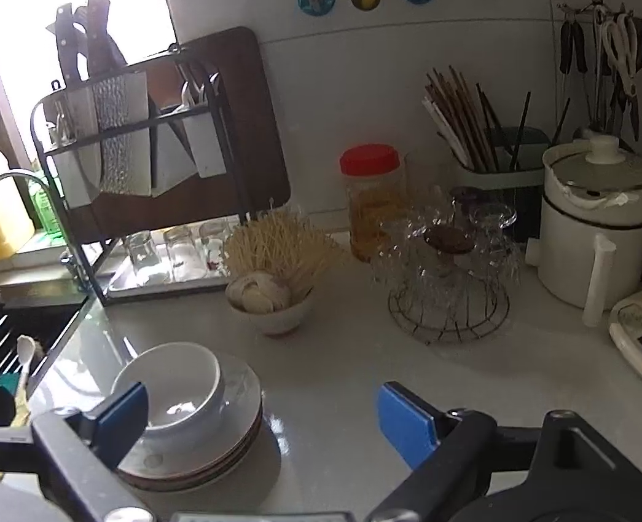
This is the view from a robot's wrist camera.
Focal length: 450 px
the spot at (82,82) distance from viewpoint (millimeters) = 536
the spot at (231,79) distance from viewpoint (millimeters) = 648
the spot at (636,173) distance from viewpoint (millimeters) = 458
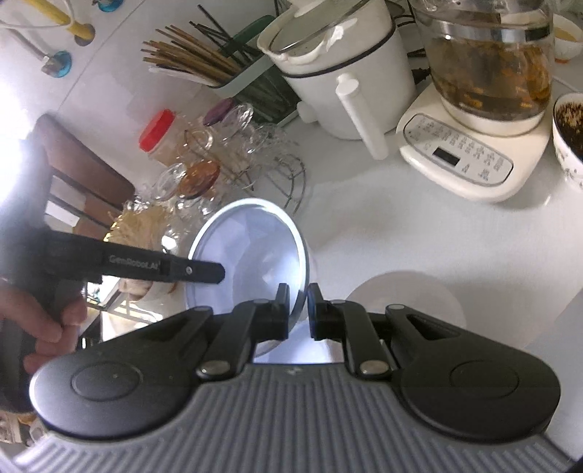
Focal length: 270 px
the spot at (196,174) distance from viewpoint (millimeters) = 302
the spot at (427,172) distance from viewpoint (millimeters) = 262
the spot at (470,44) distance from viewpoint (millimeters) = 158
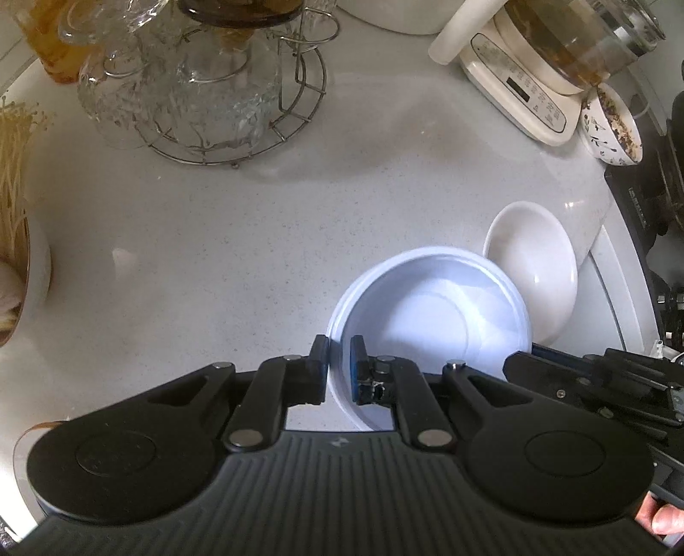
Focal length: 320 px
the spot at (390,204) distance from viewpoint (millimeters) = 249
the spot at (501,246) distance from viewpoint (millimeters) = 270
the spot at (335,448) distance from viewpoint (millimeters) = 58
